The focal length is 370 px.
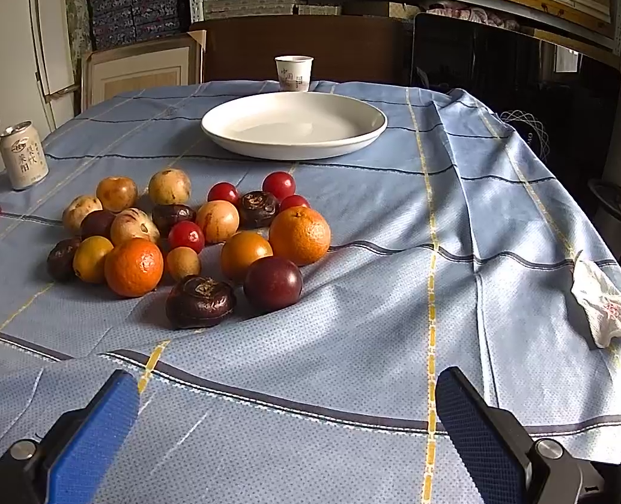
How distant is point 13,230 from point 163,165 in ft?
0.695

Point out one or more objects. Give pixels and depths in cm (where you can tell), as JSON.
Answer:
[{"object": "blue checked tablecloth", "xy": [497, 242], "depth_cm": 31.9}, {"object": "crumpled white tissue", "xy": [608, 302]}]

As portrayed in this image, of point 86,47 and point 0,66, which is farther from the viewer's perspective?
point 86,47

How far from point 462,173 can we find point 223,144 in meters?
0.300

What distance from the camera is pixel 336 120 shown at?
1.841ft

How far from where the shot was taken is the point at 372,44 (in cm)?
130.6

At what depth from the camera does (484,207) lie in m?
0.370

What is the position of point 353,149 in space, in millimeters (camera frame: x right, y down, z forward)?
(53, -124, 435)

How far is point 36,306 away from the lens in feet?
0.769

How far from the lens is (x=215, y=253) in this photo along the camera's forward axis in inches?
11.88

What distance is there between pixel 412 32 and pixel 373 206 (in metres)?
1.253

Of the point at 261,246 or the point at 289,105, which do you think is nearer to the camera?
the point at 261,246

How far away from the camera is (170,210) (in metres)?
0.302

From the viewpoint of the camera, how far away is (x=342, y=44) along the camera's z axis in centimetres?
132.7

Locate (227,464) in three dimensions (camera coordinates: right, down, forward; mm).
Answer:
(-38, 99, 150)

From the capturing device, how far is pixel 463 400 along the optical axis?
89 mm

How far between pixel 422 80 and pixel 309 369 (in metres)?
1.378

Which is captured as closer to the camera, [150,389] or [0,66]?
[150,389]
